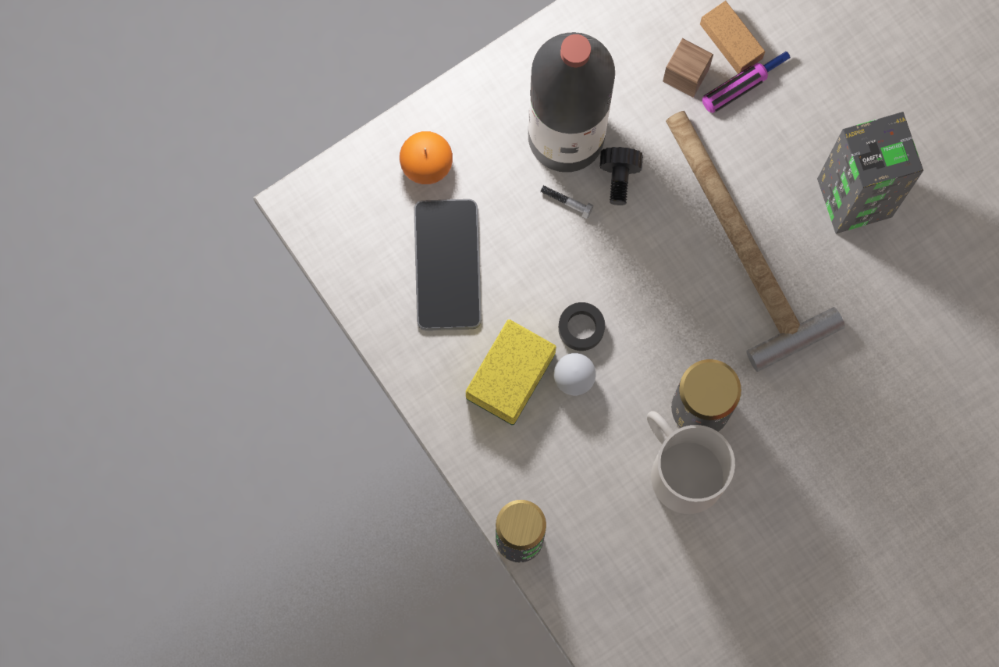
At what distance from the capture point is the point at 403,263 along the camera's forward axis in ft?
8.72

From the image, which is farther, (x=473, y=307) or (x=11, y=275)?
(x=11, y=275)

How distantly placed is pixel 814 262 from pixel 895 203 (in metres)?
0.12

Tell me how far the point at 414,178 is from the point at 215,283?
1003 millimetres

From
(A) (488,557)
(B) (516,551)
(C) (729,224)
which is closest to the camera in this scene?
(B) (516,551)

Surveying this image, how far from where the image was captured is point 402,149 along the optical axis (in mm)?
2642

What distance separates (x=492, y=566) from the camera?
3.50 meters

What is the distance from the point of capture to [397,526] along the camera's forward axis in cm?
351.0

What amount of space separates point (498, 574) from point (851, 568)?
3.245 ft

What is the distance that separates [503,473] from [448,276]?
0.23 metres

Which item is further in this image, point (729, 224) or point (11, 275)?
point (11, 275)

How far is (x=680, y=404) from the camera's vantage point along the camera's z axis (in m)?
2.53

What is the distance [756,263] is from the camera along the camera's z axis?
2.63 m

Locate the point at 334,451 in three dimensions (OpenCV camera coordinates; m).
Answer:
(-0.247, 0.176, 3.532)

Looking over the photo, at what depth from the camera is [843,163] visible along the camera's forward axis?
252.7cm

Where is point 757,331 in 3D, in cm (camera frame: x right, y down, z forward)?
(28.9, -0.2, 264.4)

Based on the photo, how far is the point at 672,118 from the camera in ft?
8.75
